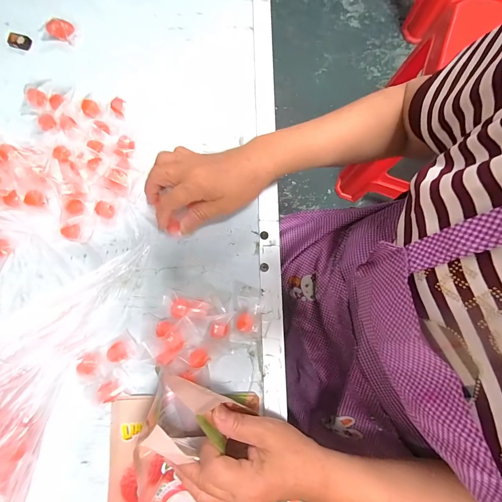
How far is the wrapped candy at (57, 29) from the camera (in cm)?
38.2
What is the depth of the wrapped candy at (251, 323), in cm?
32.1
